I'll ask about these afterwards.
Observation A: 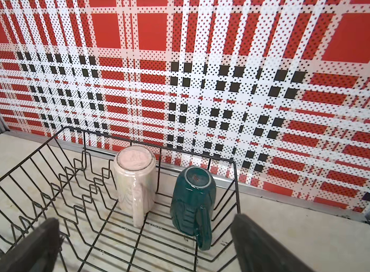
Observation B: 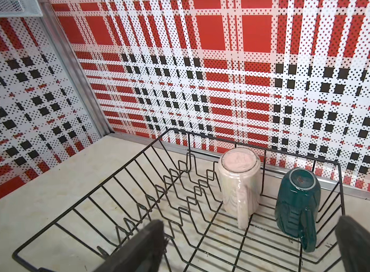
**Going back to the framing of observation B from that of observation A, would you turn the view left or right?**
left

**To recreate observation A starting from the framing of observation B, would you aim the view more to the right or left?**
right

